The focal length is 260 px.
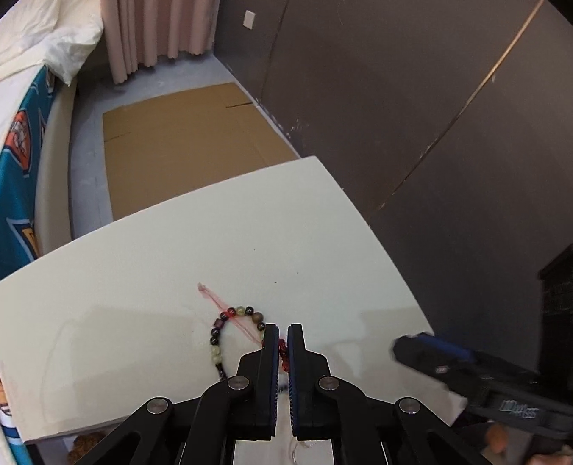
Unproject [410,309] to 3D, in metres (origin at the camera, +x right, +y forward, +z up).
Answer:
(0.133, 0.248, -0.079)

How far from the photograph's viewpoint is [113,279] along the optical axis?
0.642 ft

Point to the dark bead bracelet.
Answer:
(216, 343)

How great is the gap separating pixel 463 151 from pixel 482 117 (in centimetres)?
9.4

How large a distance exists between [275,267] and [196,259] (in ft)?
0.239

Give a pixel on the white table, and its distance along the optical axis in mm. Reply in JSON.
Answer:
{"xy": [152, 309], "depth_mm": 193}

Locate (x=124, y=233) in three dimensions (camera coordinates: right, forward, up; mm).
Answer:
(-157, 219, 4)

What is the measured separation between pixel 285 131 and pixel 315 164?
775 millimetres

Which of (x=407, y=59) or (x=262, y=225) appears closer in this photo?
(x=262, y=225)

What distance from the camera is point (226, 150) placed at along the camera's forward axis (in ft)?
3.028

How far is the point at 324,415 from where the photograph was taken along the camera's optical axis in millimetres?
62

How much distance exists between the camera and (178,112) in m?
0.990

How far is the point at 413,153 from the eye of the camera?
22.32 inches

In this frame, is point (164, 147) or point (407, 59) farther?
point (164, 147)

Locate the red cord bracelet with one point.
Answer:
[282, 353]

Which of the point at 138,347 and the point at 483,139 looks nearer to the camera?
the point at 138,347

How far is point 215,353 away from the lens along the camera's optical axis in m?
0.187

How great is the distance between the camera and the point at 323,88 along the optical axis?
2.457 feet

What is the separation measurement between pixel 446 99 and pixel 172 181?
81.9 cm

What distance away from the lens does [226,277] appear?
22.4cm
